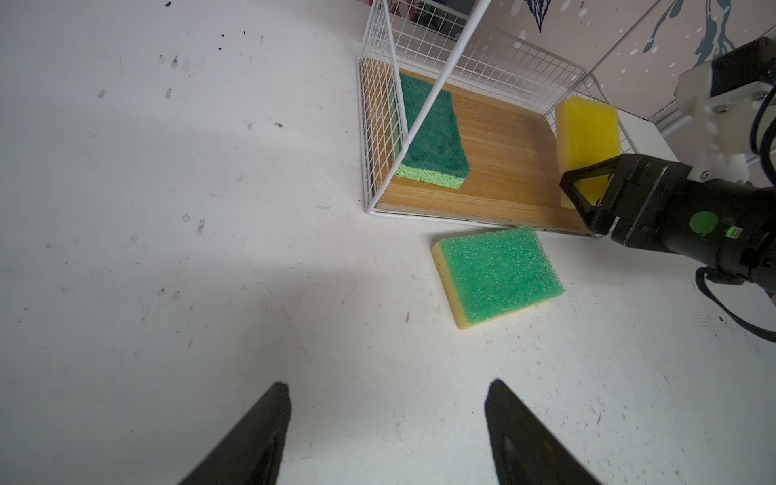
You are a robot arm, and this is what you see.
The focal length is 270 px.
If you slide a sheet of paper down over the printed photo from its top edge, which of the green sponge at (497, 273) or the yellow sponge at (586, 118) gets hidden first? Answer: the yellow sponge
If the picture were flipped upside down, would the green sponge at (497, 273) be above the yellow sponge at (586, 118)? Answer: yes
